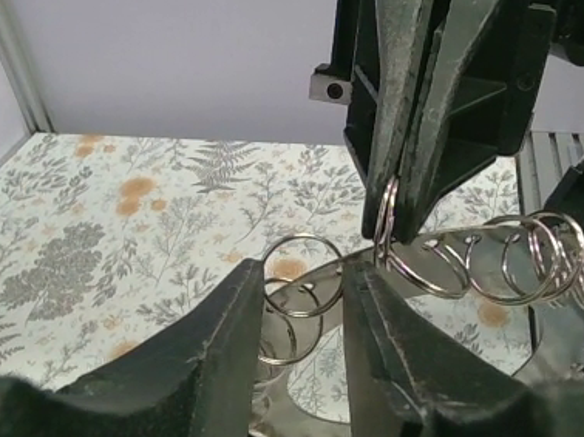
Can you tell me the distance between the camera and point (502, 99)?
0.190 m

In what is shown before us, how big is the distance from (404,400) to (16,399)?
4.4cm

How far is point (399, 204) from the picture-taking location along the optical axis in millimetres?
140

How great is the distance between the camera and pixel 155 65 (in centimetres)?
86.1

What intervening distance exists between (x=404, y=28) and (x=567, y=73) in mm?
688

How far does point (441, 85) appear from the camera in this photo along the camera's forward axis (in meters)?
0.147

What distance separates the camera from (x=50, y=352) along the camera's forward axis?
0.588 m

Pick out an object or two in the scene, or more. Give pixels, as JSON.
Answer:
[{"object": "keyring", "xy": [387, 233]}]

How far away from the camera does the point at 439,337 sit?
0.094 metres

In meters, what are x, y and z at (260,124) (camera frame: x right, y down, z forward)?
(-0.046, -0.138, 0.881)

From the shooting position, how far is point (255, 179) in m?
0.774

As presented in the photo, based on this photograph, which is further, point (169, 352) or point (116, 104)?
point (116, 104)

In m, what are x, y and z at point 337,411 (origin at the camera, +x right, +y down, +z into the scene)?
(0.038, 0.161, 0.505)

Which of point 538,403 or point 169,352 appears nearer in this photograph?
point 538,403

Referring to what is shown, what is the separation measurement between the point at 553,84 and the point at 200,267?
0.503 metres

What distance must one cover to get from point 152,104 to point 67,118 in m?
0.158

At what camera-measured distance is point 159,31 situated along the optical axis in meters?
0.825

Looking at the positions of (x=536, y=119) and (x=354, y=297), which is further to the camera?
(x=536, y=119)
